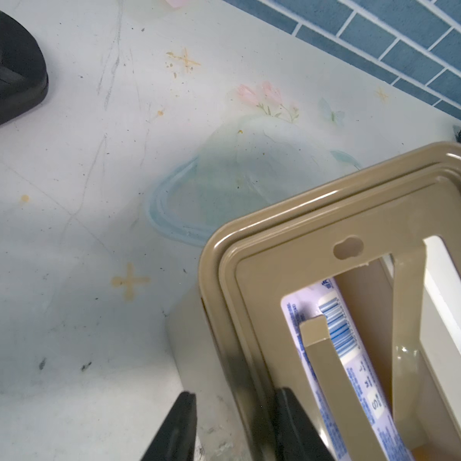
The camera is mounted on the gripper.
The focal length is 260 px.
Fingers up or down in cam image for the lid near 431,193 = up
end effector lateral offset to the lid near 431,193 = right 3.2 in
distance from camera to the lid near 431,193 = 4.2 in
